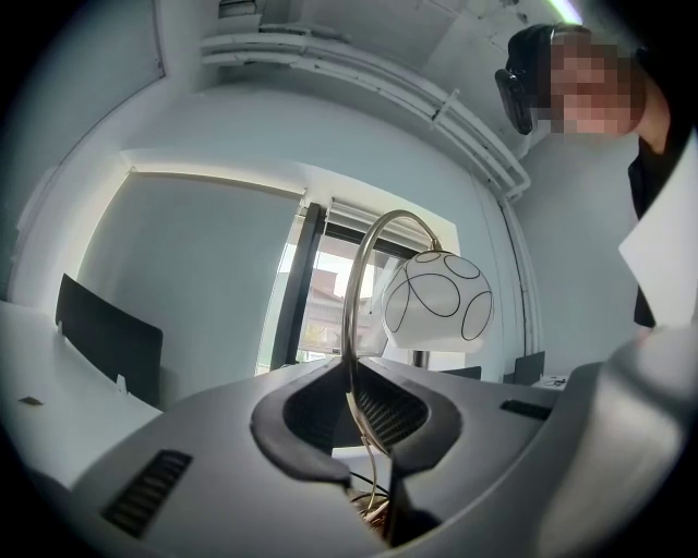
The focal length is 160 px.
Q1. Hey, which is nearer the camera, the surface at (364, 142) or the stem at (347, 326)? Answer in JSON.
A1. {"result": "stem at (347, 326)"}

Q2. need distance the surface at (447, 198) to the surface at (280, 271)
I need it in cm. Answer in JSON.
A2. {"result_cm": 106.8}

Q3. Tell me the distance from the camera to the surface at (481, 247). I need it in cm. Answer in JSON.
A3. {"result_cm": 91.3}

Q4. Which is at a greater distance from the camera, the surface at (447, 198) or the surface at (278, 218)? Answer in JSON.
A4. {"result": "surface at (447, 198)"}

Q5. How far does the surface at (320, 286) lie from the point of view of this shot, in cm? Answer in JSON.
A5. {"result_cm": 83.7}

Q6. Estimate the distance from the camera to the surface at (390, 130). I need it in cm. Answer in JSON.
A6. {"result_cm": 98.1}

Q7. Depth reading at the surface at (280, 271), in cm? Answer in JSON.
A7. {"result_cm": 63.6}

